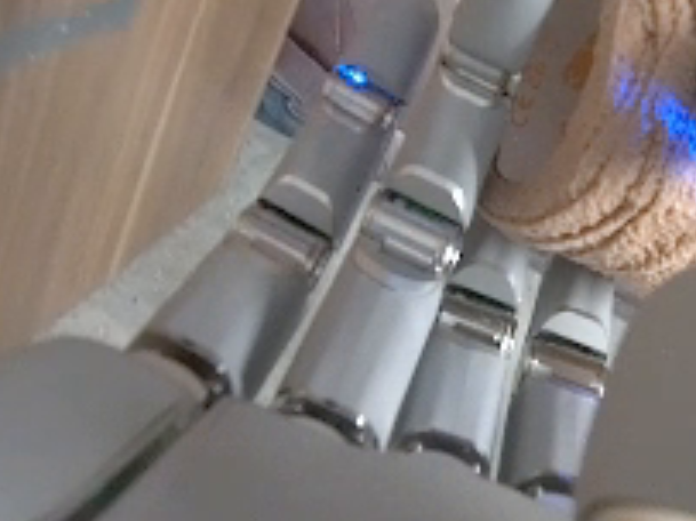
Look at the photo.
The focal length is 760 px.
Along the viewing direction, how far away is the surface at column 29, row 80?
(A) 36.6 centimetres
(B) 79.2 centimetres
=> A
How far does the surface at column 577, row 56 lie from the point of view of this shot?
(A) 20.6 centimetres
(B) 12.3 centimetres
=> B
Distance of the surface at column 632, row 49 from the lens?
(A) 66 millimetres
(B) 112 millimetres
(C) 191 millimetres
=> B
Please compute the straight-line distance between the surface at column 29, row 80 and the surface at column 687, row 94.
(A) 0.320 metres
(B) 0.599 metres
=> A
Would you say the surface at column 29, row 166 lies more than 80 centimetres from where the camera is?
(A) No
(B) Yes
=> A
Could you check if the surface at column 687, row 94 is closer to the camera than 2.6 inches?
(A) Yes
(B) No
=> B
